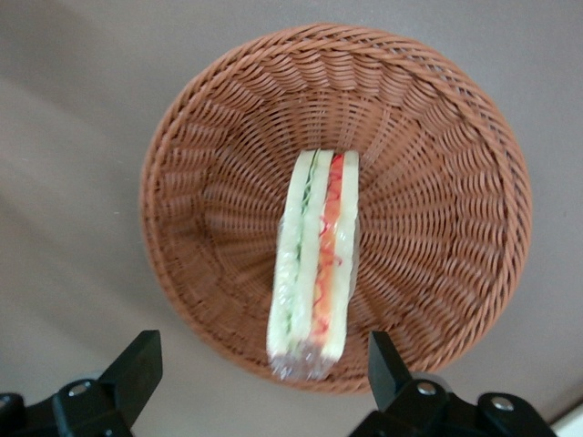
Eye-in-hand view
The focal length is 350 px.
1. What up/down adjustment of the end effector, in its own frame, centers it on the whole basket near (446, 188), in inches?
2.3 inches up.
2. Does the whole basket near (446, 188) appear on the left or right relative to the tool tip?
Right.
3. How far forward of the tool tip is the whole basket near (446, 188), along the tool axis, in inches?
5.3 inches.
